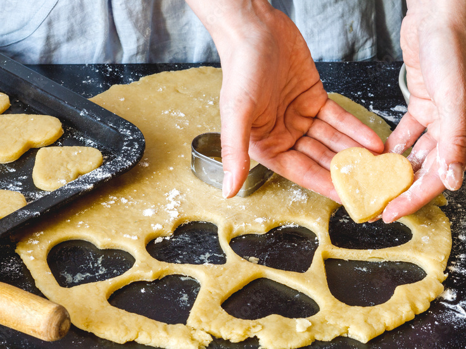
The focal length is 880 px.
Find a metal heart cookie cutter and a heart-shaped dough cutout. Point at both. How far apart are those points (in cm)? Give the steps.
Metal heart cookie cutter: pixel (214, 164), depth ≈ 59.6 cm
Heart-shaped dough cutout: pixel (16, 135), depth ≈ 63.9 cm
Difference in the image plane ≈ 14.3 cm
Depth difference = 63.9 - 59.6 = 4.3 cm
Straight-line distance = sqrt(difference in the image plane^2 + depth difference^2) = sqrt(14.3^2 + 4.3^2) = 14.9 cm
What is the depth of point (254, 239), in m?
0.576
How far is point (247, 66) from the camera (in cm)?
56.6
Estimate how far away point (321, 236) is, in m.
0.572
